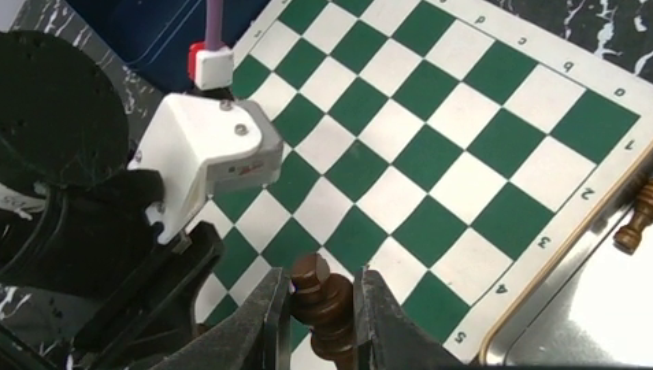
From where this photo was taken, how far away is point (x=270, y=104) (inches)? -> Relative to the camera, point (x=270, y=104) sits at a depth of 19.0 inches.
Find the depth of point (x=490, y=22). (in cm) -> The estimated depth of point (x=490, y=22) from the camera is 40.8 centimetres.
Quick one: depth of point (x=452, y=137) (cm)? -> Point (x=452, y=137) sits 39.1 centimetres from the camera.
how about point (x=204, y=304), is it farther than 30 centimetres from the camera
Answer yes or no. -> yes
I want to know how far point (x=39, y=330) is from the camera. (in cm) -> The distance from the camera to point (x=39, y=330) is 53.0 centimetres.
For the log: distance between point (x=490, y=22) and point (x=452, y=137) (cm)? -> In the real scene, point (x=490, y=22) and point (x=452, y=137) are separated by 8.7 centimetres, point to point.
